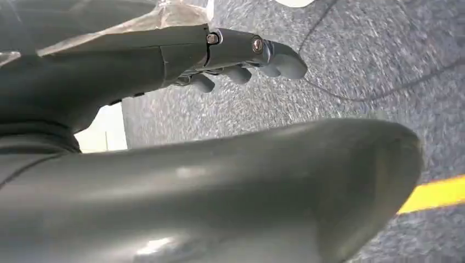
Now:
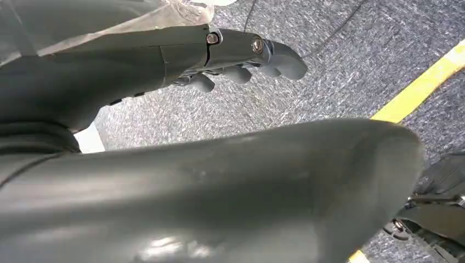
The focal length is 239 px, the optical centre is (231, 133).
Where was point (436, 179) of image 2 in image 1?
out of view
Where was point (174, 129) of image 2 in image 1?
[190, 111]
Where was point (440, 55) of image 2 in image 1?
out of view
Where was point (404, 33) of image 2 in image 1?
out of view
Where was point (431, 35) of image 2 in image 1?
out of view
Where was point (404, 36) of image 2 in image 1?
out of view
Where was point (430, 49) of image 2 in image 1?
out of view
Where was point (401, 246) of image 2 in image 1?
out of view
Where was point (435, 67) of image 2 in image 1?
out of view
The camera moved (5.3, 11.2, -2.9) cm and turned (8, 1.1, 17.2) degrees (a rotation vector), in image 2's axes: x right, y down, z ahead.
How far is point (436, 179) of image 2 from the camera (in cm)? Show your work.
In image 1: out of view, so can't triangulate
Estimated depth ≈ 42.1 cm
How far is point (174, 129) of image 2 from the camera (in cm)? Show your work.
In image 1: (190, 111)
Lens distortion: small
Without the rotation = (190, 111) rotated by (-8, -1.1, -17.2) degrees = (186, 158)
Shift in y = 158 - 129 = 29 px
Pixels from centre = 158 - 133 = 25 px
Depth = (focal length × move down - pixels from centre × move ahead) / shift = (239 × 11.2 - 25 × (-2.9)) / 29 = (2676.8 - (-72.5)) / 29 = 2749.3 / 29 = 94.8 cm
